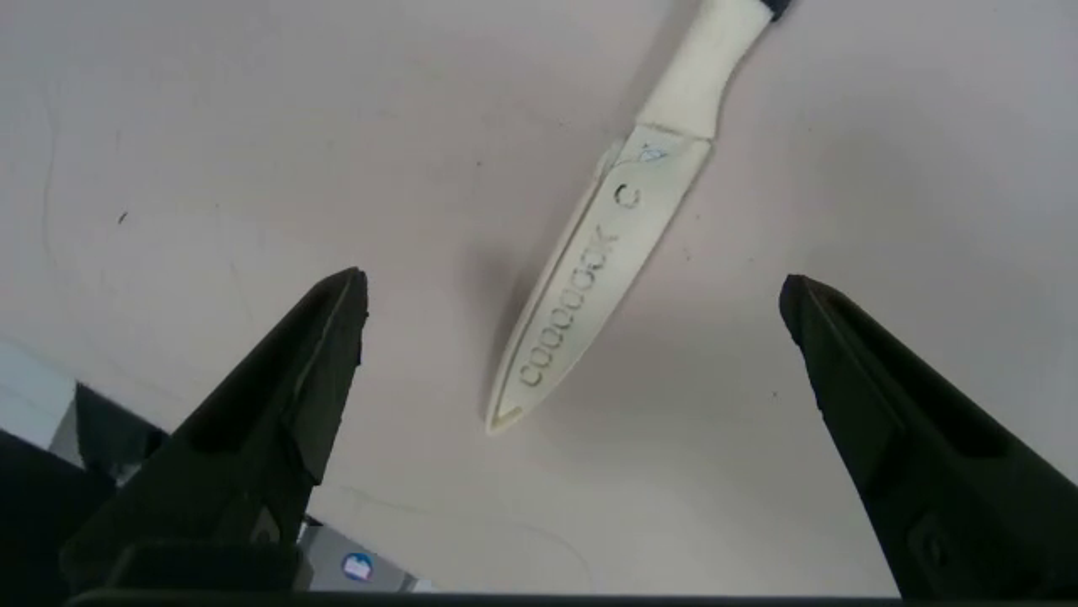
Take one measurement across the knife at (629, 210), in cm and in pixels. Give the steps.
Physical size ≈ 2.7 cm
Edge pixels: (588, 186), (662, 230)
Size in pixels = √((662 - 588)² + (230 - 186)²) = 86 px
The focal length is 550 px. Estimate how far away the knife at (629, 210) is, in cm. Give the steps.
Depth = focal length · physical size / size in pixels = 550 · 2.7 / 86 = 17.3 cm
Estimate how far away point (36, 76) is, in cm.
17.4
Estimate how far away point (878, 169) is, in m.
0.18
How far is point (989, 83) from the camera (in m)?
0.17
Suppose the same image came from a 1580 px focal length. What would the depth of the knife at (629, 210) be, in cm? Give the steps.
Depth = focal length · physical size / size in pixels = 1580 · 2.7 / 86 = 49.6 cm
